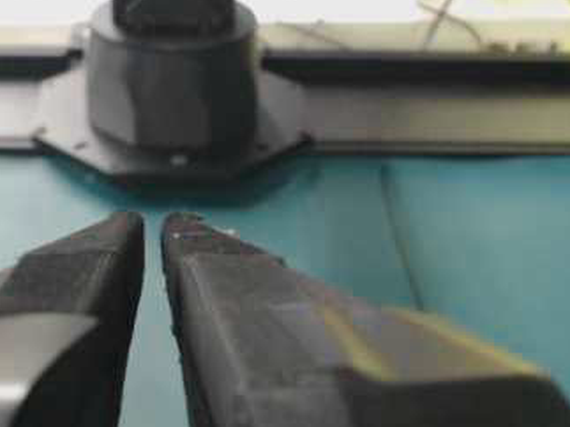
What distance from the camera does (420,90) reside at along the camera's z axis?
2.776ft

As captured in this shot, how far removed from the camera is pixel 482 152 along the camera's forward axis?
762 millimetres

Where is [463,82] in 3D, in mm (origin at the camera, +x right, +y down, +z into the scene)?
(131, -97, 863)

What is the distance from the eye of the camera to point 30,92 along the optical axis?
810mm

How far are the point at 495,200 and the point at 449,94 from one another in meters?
0.15

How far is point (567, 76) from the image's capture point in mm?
881

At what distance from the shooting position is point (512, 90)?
2.811ft

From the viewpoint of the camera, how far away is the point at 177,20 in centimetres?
62.2

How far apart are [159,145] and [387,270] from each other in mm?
155

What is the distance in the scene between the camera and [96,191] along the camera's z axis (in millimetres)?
691

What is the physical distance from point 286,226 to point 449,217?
0.325 feet

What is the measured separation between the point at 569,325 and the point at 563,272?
0.165 feet

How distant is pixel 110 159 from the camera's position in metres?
0.68

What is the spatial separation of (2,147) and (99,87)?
3.51 inches

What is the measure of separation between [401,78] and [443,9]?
0.22 m

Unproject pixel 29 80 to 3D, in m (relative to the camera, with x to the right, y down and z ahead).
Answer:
(-0.187, -0.098, 0.828)

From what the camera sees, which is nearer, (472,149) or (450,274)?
(450,274)

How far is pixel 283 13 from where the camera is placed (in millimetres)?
1024

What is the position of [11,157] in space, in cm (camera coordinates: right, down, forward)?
(-17.4, -3.5, 71.8)
